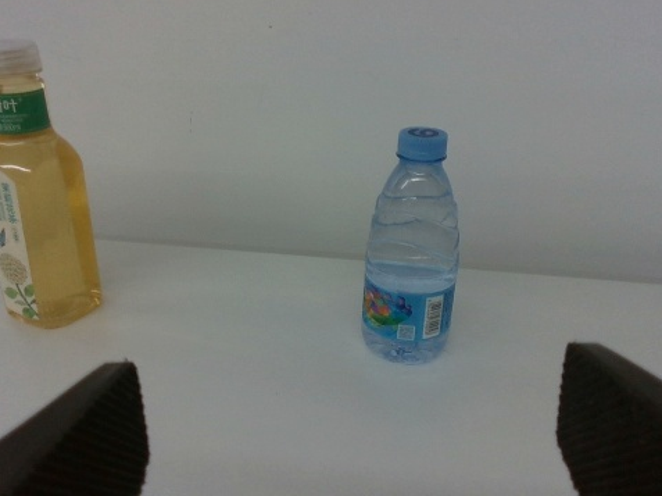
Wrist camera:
Query: If the image were flipped top to bottom before planning, on which side, right or left, would the green-labelled juice bottle @ 27,167 appear?
(A) left (B) right
Result: A
Query: If some code reports x(the green-labelled juice bottle @ 27,167) > x(the blue cap @ 421,141) for this photo, which way across the image, left or right, does its x-axis run?
(A) left (B) right
Result: A
Query: Gripper yanks the blue cap @ 421,141 sideways, camera view: which way does it go, right or left?
(A) right (B) left
Result: B
